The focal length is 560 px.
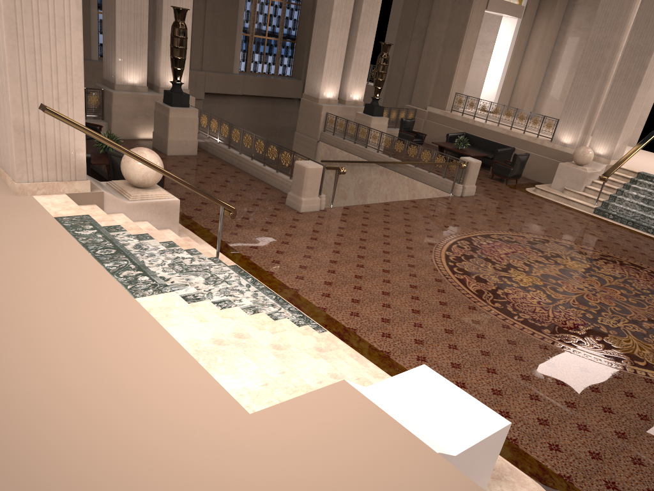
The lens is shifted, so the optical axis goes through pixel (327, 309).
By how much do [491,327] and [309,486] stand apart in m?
4.85

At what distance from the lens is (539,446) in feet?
16.8

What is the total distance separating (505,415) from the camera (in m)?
5.45

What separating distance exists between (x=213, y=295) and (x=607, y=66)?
45.9ft

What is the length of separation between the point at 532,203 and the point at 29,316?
12.3 meters

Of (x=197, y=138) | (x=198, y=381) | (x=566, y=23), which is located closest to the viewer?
(x=198, y=381)

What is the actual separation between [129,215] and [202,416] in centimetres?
414

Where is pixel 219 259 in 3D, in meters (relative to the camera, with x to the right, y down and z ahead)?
(-1.30, -0.61, 6.82)

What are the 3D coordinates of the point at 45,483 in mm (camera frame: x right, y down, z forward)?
(-1307, 802, 2614)

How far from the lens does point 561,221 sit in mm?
12556

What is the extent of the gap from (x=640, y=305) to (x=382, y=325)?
4717mm

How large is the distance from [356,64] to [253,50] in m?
7.53

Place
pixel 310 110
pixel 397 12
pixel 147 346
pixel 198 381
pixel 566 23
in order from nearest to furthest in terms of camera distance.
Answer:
1. pixel 198 381
2. pixel 147 346
3. pixel 310 110
4. pixel 397 12
5. pixel 566 23

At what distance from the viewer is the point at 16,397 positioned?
3093 mm

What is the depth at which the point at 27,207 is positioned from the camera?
551 cm

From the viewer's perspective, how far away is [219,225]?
22.4ft

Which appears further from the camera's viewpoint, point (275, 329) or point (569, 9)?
point (569, 9)

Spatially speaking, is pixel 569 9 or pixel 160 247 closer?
pixel 160 247

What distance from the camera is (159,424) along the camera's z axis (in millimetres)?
3096

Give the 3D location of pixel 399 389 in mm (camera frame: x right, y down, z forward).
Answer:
(526, 572, 4083)

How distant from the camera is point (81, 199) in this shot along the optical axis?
6.16m

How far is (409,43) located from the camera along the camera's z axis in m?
19.0

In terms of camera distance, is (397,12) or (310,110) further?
(397,12)
